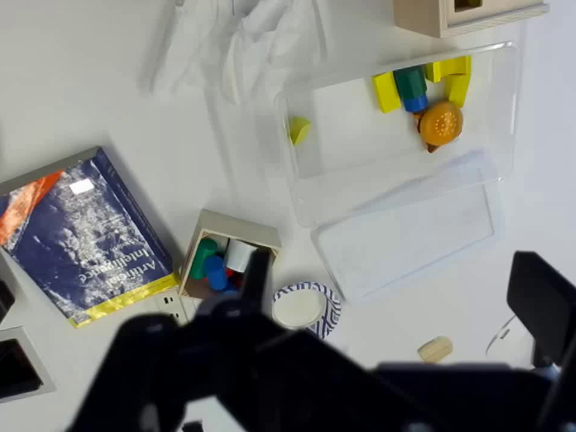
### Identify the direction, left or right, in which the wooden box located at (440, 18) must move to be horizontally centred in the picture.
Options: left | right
left

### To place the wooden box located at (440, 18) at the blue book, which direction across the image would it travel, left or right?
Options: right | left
left

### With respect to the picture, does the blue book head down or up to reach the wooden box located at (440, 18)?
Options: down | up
up

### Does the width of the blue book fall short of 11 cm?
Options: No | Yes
No

